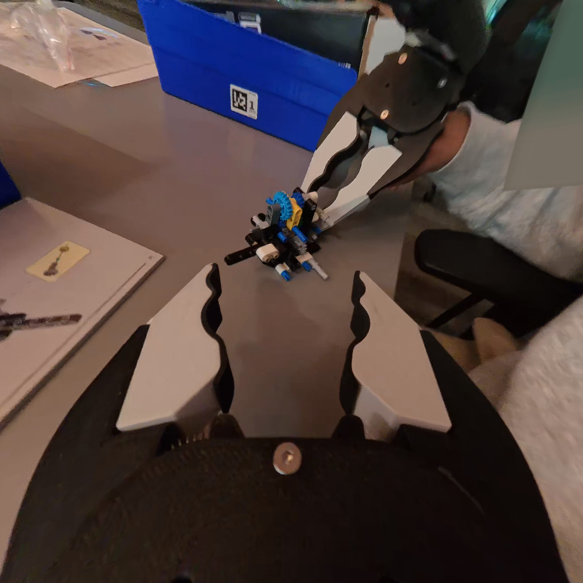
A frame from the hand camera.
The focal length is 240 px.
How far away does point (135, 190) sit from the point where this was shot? Approximately 0.240m
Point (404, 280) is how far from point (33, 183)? Approximately 1.339m
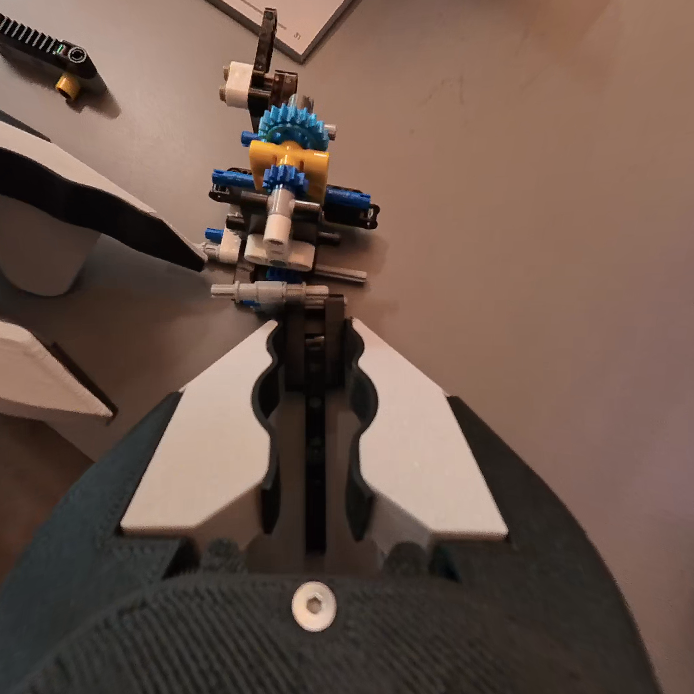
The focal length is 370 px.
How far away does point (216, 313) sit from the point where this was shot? Approximately 0.155m
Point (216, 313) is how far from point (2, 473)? Approximately 0.110m
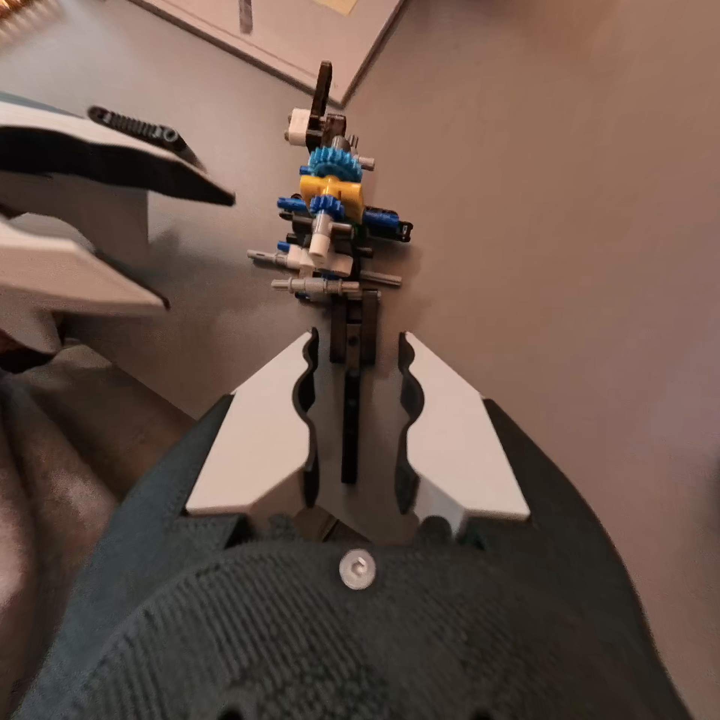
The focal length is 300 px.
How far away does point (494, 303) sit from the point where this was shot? Approximately 0.166m
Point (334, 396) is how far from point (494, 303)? Approximately 0.102m
